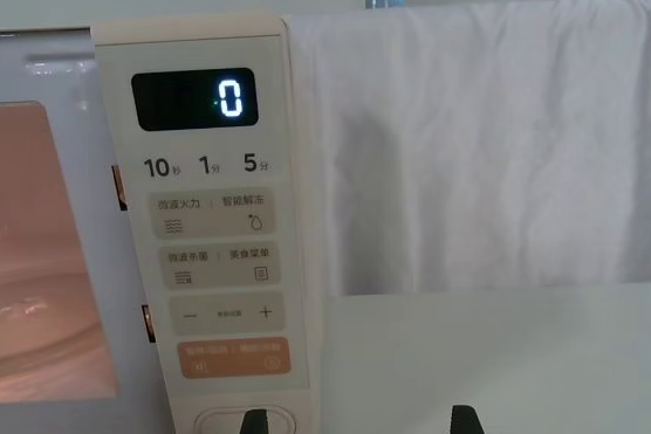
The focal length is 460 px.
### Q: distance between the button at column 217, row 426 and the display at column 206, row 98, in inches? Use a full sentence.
The button at column 217, row 426 and the display at column 206, row 98 sit about 6.9 in from each other.

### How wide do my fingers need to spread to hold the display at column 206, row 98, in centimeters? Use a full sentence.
The display at column 206, row 98 is approximately 2.3 cm in width.

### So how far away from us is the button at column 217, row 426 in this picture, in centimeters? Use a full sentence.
Relative to the camera, the button at column 217, row 426 sits at a depth of 26.2 cm.

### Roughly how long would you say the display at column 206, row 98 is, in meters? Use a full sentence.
Tip to tip, the display at column 206, row 98 measures about 0.052 m.

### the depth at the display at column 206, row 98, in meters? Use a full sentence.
The display at column 206, row 98 has a depth from the camera of 0.199 m.

